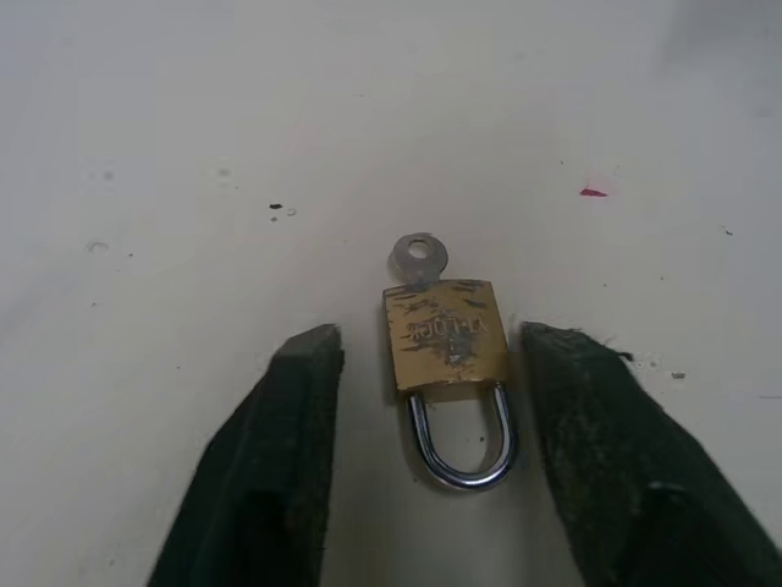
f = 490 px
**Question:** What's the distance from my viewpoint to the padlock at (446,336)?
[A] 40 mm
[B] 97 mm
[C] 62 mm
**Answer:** B

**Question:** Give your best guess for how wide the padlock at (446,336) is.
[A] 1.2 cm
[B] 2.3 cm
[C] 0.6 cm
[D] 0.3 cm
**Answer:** B

